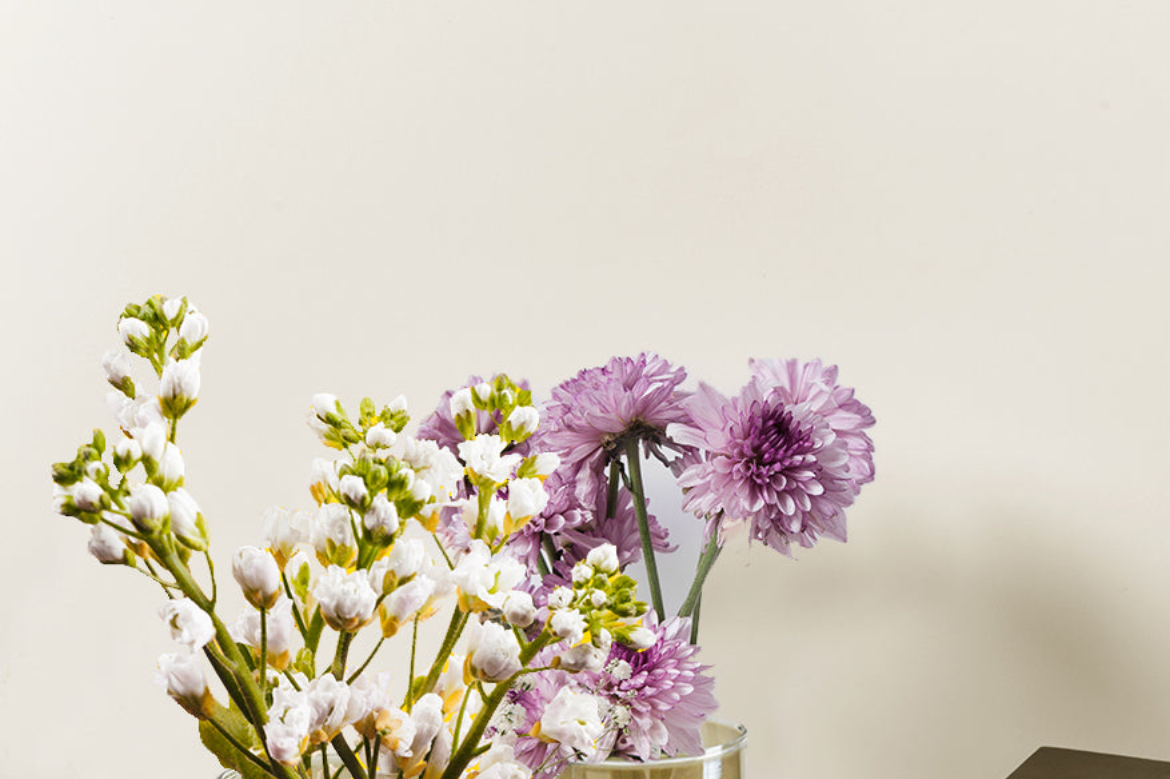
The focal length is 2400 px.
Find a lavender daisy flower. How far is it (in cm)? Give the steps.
Position in the image: (778, 454)
Endpoints: (681, 478), (874, 423)
Size in the image = sqrt((874 - 681)^2 + (478 - 423)^2) = 201 px
Actual size ≈ 6.9 cm
Distance = focal length * actual size / size in the image = 2400 * 6.9 / 201 = 82.4 cm
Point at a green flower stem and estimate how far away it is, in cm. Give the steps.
Position in the image: (643, 524)
Endpoints: (630, 438), (659, 620)
Size in the image = sqrt((659 - 630)^2 + (620 - 438)^2) = 184 px
Actual size ≈ 6.7 cm
Distance = focal length * actual size / size in the image = 2400 * 6.7 / 184 = 87.4 cm
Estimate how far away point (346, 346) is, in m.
1.002
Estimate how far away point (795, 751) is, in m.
1.006
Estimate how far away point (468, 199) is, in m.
0.989
